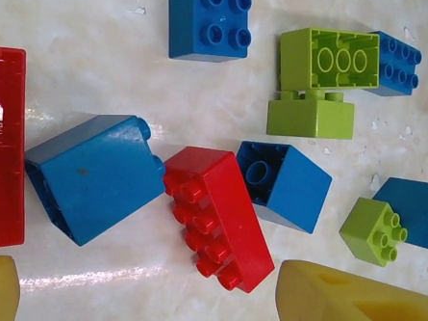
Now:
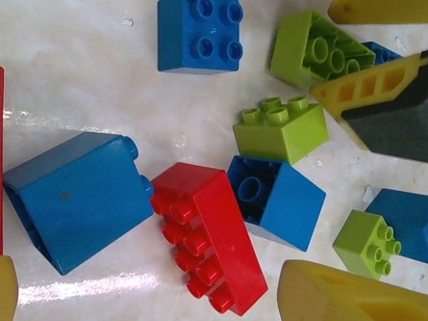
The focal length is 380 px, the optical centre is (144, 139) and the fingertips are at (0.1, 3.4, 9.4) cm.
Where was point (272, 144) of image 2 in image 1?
[279, 129]
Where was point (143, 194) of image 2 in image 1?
[155, 172]
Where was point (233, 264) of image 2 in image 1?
[241, 242]
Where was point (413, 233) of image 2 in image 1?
[419, 220]
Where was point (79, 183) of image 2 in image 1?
[95, 160]
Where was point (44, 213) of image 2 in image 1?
[63, 187]
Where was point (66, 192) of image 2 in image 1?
[83, 168]
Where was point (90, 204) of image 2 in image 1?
[106, 180]
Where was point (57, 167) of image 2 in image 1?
[74, 144]
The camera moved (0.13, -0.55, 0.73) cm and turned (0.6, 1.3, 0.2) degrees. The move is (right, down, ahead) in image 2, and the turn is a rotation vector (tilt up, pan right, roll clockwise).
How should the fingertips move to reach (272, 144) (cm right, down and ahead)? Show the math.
In image 1: (279, 129)
Lens distortion: small
With the camera's turn undone = (279, 129) rotated by (-0.6, -1.3, -0.2) degrees = (269, 133)
Shift in y = 133 − 144 = -11 px
Pixels from centre = 133 − 139 = -6 px
Depth = (focal length × move down − pixels from centre × move ahead) / shift = (380 × (-0.55) − (-6) × 0.73) / (-11) = (-209 − (-4.38)) / (-11) = -204.62 / (-11) = 18.6 cm
Right of the camera = (x − centre x) × depth / focal length = (272 − 144) × 18.6 / 380 = 6.3 cm
Down from the camera = (y − centre y) × depth / focal length = (144 − 139) × 18.6 / 380 = 0.2 cm
Offset = (right, down, depth) − fingertips = (6.3, 0.2, 18.6) − (0.1, 3.4, 9.4) = (6.2, -3.2, 9.2) cm
If I closed now, would that point be between the fingertips? no
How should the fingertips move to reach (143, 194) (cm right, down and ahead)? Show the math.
In image 1: (155, 172)
Lens distortion: small
With the camera's turn undone = (155, 172) rotated by (-0.6, -1.3, -0.2) degrees = (147, 176)
Shift in y = 176 − 194 = -18 px
Pixels from centre = 176 − 139 = 37 px
Depth = (focal length × move down − pixels from centre × move ahead) / shift = (380 × (-0.55) − 37 × 0.73) / (-18) = (-209 − 27.01) / (-18) = -236.01 / (-18) = 13.1 cm
Right of the camera = (x − centre x) × depth / focal length = (143 − 144) × 13.1 / 380 = 0.0 cm
Down from the camera = (y − centre y) × depth / focal length = (194 − 139) × 13.1 / 380 = 1.9 cm
Offset = (right, down, depth) − fingertips = (0.0, 1.9, 13.1) − (0.1, 3.4, 9.4) = (-0.1, -1.5, 3.7) cm
If I closed now, would that point be between the fingertips? no
